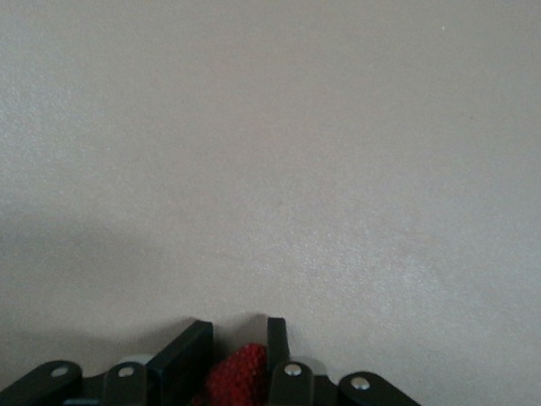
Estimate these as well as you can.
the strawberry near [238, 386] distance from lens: 13 cm
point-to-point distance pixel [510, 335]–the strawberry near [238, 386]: 14 cm
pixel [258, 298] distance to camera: 16 cm
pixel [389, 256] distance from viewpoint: 18 cm
